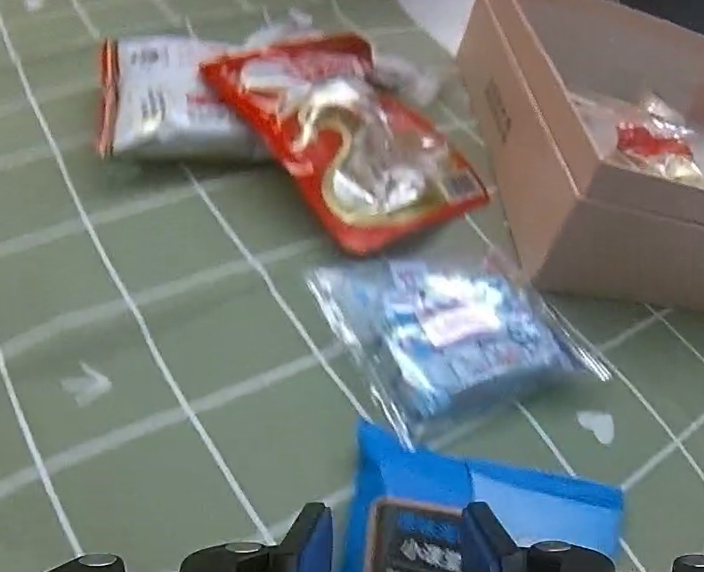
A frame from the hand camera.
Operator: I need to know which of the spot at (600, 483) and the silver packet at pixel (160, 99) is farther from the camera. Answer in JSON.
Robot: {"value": "silver packet at pixel (160, 99)"}
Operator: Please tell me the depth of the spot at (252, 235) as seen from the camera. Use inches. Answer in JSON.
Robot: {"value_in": 10.2}
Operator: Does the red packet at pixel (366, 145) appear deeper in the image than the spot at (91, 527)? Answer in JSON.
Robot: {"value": true}
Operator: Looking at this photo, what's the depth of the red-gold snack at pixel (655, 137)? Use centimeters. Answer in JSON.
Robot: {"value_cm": 30.2}
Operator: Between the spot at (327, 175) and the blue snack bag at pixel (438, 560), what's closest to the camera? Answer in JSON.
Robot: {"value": "blue snack bag at pixel (438, 560)"}
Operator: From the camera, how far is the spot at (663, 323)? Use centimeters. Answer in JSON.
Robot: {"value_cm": 27.5}
